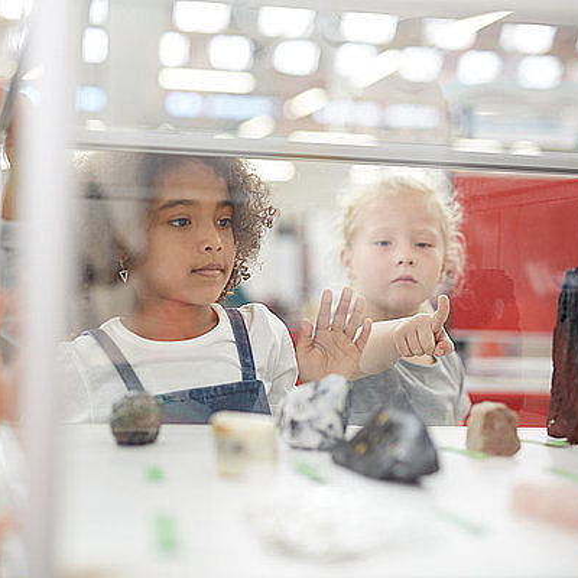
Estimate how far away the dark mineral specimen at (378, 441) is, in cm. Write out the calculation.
Endpoints: (330, 453), (438, 453)
True size ≈ 9.7 cm
Size in the image = 438 - 330 = 108 px
Focal length ≈ 850 px
Distance = focal length * true size / size in the image = 850 * 9.7 / 108 = 76.3 cm
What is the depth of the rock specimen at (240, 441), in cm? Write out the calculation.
Endpoints: (213, 443), (277, 443)
True size ≈ 5.6 cm
Size in the image = 277 - 213 = 64 px
Distance = focal length * true size / size in the image = 850 * 5.6 / 64 = 74.4 cm
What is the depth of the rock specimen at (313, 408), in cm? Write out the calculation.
Endpoints: (329, 375), (328, 450)
True size ≈ 8.0 cm
Size in the image = sqrt((329 - 328)^2 + (450 - 375)^2) = 75 px
Distance = focal length * true size / size in the image = 850 * 8.0 / 75 = 90.7 cm
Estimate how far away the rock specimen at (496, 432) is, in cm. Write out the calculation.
Endpoints: (492, 401), (492, 456)
True size ≈ 5.9 cm
Size in the image = 456 - 401 = 55 px
Distance = focal length * true size / size in the image = 850 * 5.9 / 55 = 91.2 cm
